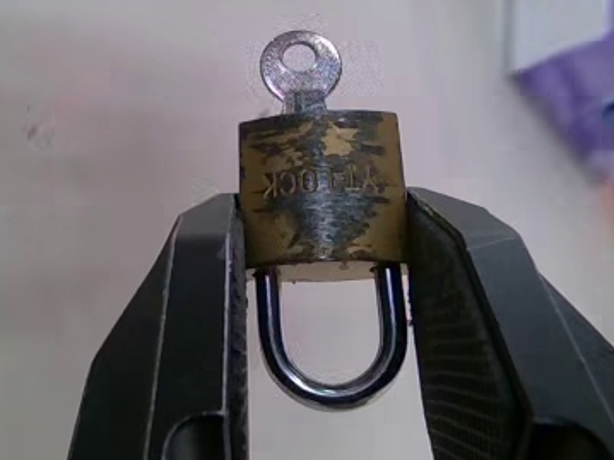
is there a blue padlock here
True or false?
False.
distance from the point at 161,375 to the point at 565,305, in cm?
4.0
Of the two, the point at 216,322 and the key, which is closest to the camera?
point at 216,322
Give a pixel on a small brass padlock, and its distance along the optical axis in cm.
320,209, 9.3 centimetres
What is the distance between the point at 195,305 and the point at 2,84, measured point to point, in cm?
10.1
